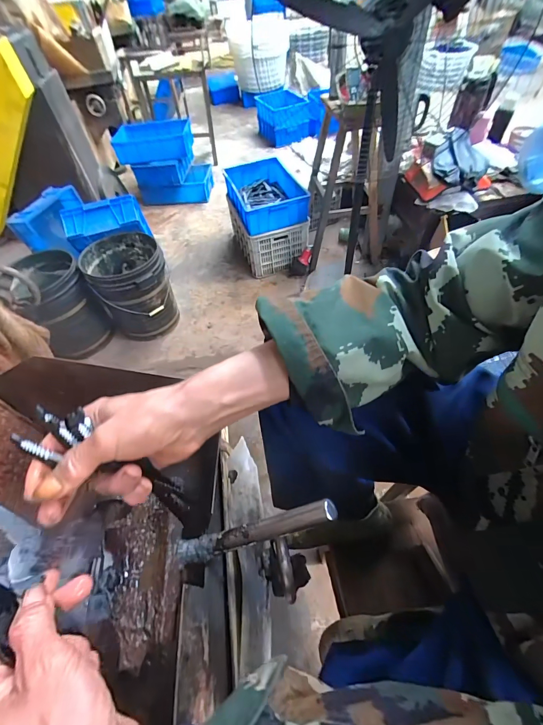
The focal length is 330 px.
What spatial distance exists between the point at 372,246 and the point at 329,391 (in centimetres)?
189.4

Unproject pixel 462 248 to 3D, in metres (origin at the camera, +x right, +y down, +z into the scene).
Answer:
(0.167, -0.100, 0.287)

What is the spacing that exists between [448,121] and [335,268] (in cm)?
99.3

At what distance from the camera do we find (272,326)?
0.273m

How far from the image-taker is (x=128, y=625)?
300 mm

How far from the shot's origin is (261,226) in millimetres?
1769

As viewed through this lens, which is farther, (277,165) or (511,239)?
(277,165)

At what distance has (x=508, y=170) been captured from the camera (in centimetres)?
157.5

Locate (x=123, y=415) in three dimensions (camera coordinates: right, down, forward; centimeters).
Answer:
(-11.4, 4.1, 25.2)

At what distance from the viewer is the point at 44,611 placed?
215 millimetres

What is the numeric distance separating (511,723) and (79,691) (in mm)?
251

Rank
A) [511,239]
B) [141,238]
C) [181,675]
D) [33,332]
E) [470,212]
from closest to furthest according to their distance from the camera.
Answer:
1. [511,239]
2. [181,675]
3. [33,332]
4. [470,212]
5. [141,238]

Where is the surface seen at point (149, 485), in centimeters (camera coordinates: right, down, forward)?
(-10.1, 10.1, 27.0)

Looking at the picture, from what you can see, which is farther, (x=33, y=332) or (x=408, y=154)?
(x=408, y=154)

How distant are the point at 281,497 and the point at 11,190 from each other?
268.4 centimetres

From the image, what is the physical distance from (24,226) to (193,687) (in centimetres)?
205.7

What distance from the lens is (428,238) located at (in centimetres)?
164.1

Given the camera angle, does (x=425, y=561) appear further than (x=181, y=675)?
Yes

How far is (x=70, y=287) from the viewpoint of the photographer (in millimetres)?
1512

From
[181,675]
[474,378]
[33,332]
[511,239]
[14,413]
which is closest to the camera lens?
[511,239]

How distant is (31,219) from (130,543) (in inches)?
77.76

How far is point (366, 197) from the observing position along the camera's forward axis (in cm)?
166.0

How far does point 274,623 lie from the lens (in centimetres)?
97.0
